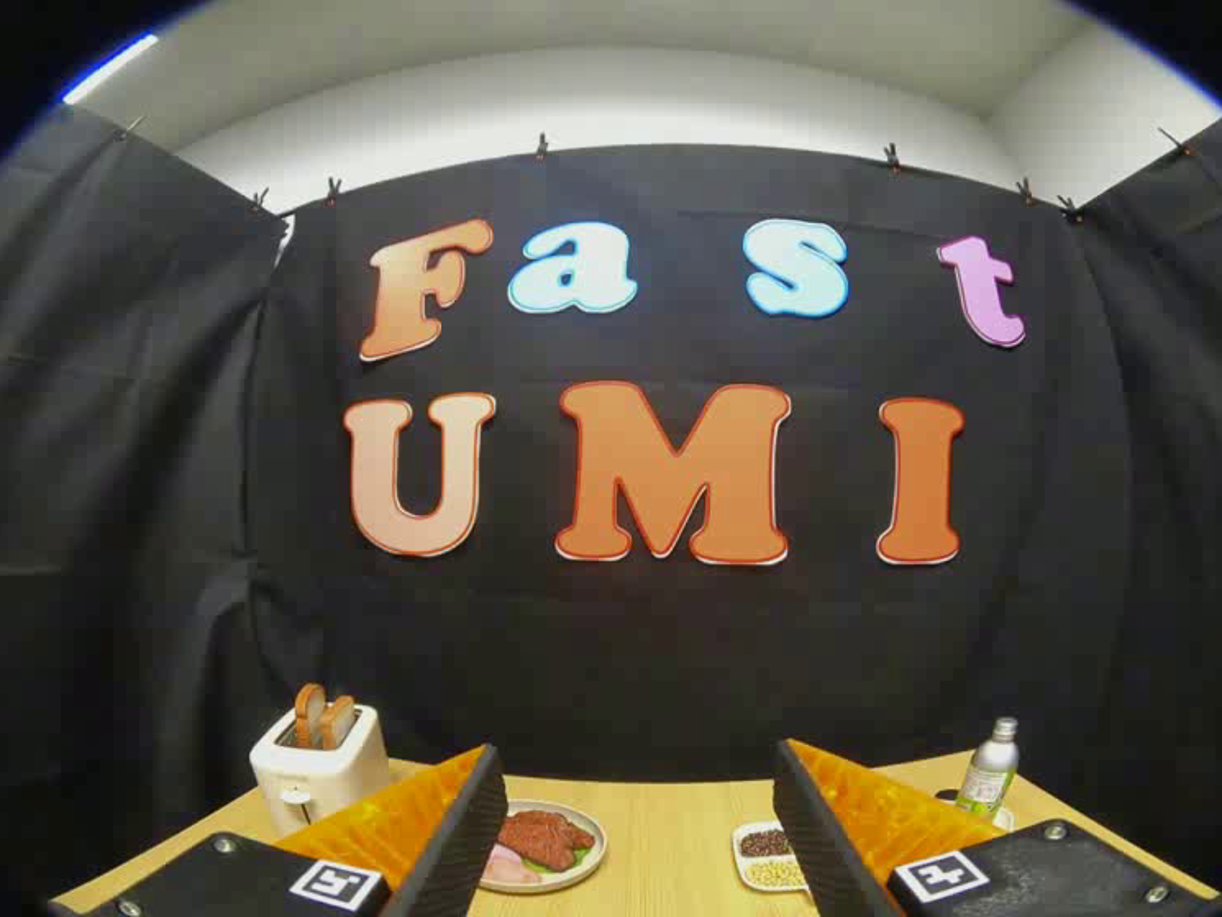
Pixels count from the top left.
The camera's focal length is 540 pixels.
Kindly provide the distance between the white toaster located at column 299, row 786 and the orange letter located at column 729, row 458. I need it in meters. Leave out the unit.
0.730

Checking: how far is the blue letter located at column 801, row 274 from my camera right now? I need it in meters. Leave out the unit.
0.762

